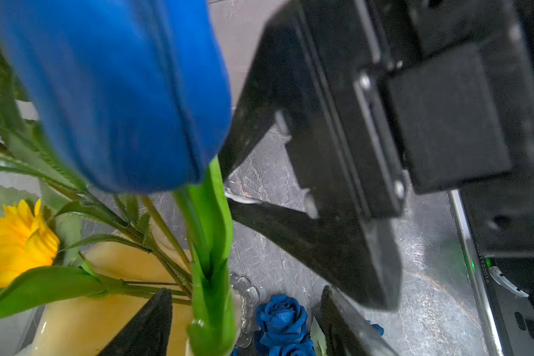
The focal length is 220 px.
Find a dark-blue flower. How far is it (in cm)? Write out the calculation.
Pixel: (281, 316)
Edges: (261, 328), (305, 311)
Span in the image = sqrt((305 - 261)^2 + (328 - 311)^2) = 47 px
Physical span: about 6.0 cm
Depth = focal length * physical span / span in the image = 220 * 6.0 / 47 = 28.1 cm
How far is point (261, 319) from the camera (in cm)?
27.8
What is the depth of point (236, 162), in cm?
8.3
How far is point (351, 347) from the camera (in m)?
0.070
